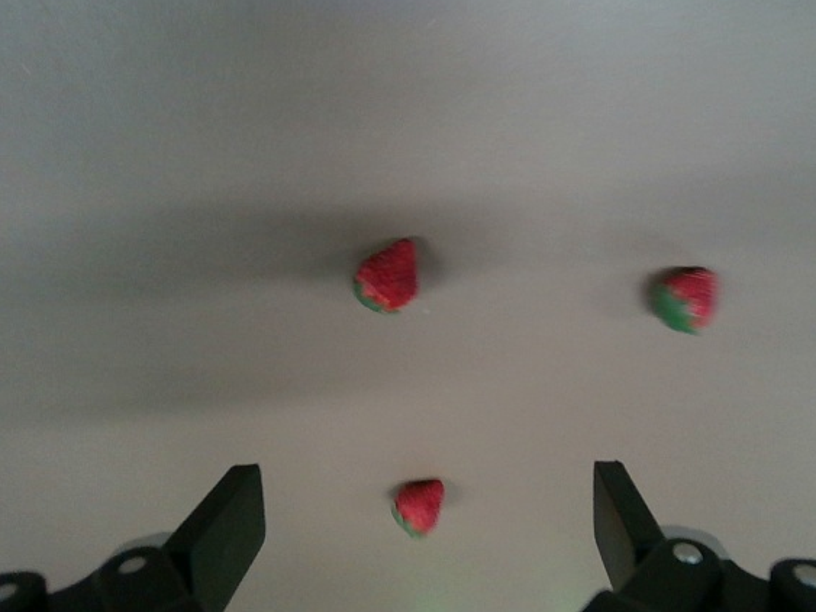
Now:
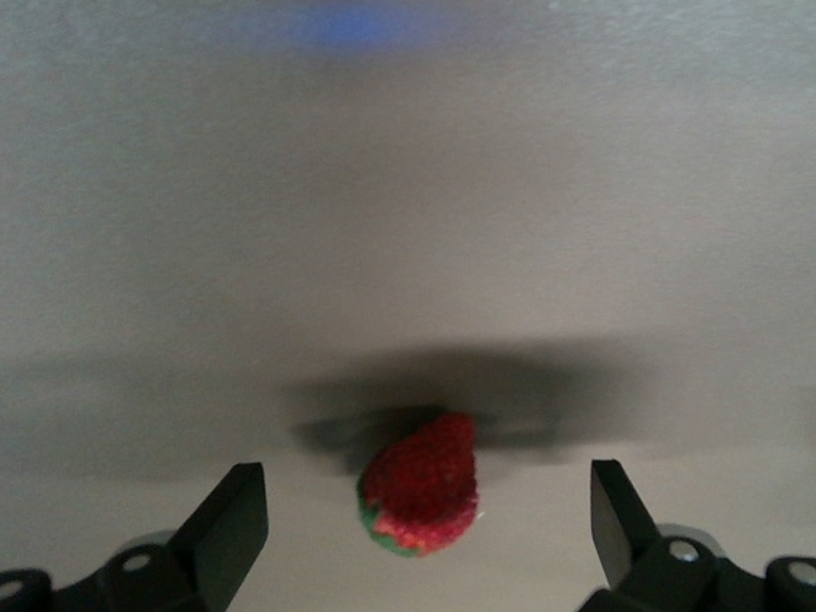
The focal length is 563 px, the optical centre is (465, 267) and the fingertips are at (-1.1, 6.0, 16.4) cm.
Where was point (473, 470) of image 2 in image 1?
[414, 270]
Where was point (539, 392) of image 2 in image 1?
[450, 226]
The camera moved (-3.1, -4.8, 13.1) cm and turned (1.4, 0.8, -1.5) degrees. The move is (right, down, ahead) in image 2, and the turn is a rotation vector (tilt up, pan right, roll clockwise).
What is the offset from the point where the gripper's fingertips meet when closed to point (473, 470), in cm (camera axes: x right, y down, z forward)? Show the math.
Same point in image 1: (414, 270)
Lens distortion: small
With the camera's turn undone = (414, 270) rotated by (-1.4, -0.8, 1.5) degrees = (406, 282)
Parallax in y = 282 - 470 = -188 px
Pixels from centre = 282 - 267 = 15 px
Depth = (focal length * move down - pixels from centre * move ahead) / parallax = (563 * (-4.8) - 15 * 13.1) / (-188) = (-2702.4 - 196.5) / (-188) = -2898.9 / (-188) = 15.4 cm
Right of the camera = (x - centre x) * depth / focal length = (473 - 465) * 15.4 / 563 = 0.2 cm
Down from the camera = (y - centre y) * depth / focal length = (470 - 267) * 15.4 / 563 = 5.6 cm
Offset = (right, down, depth) - fingertips = (0.2, 5.6, 15.4) - (-1.1, 6.0, 16.4) = (1.3, -0.4, -1.0) cm
Between the fingers? yes
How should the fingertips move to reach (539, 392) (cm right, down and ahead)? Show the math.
Same point in image 1: (450, 226)
Lens distortion: small
With the camera's turn undone = (450, 226) rotated by (-1.4, -0.8, 1.5) degrees = (443, 239)
Parallax in y = 239 - 392 = -153 px
Pixels from centre = 239 - 267 = -28 px
Depth = (focal length * move down - pixels from centre * move ahead) / parallax = (563 * (-4.8) - (-28) * 13.1) / (-153) = (-2702.4 - (-366.8)) / (-153) = -2335.6 / (-153) = 15.3 cm
Right of the camera = (x - centre x) * depth / focal length = (539 - 465) * 15.3 / 563 = 2.0 cm
Down from the camera = (y - centre y) * depth / focal length = (392 - 267) * 15.3 / 563 = 3.4 cm
Offset = (right, down, depth) - fingertips = (2.0, 3.4, 15.3) - (-1.1, 6.0, 16.4) = (3.1, -2.6, -1.1) cm
Between the fingers? no
